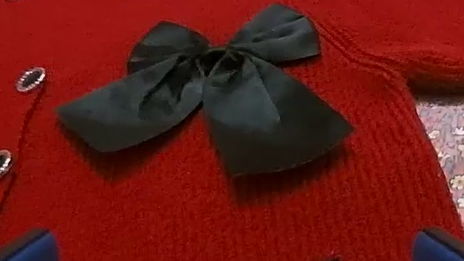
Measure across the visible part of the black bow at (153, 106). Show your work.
True size ~ 13.1 cm
Endpoints: (62, 122), (300, 83)
Apparent size = sqrt((300 - 62)**2 + (122 - 83)**2) = 241 px
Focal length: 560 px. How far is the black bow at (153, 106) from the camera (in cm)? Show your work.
Depth = focal length * true size / apparent size = 560 * 13.1 / 241 = 30.4 cm
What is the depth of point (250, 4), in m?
0.368
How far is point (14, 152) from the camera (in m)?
0.287
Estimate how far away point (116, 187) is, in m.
0.266
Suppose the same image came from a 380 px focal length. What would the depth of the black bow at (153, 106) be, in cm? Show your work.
Depth = focal length * true size / apparent size = 380 * 13.1 / 241 = 20.7 cm
